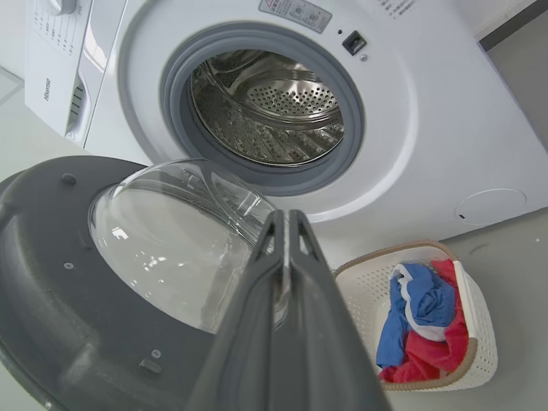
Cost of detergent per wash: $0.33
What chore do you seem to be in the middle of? Loading or unloading laundry
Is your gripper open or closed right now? It looks closed
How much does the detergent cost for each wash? The detergent costs $0.33 per wash.
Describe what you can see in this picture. A white front-loading washing machine stands with its round door open, next to a light-coloured basket holding red and blue fabric, with my dark gripper in the foreground.
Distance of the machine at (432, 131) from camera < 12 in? no
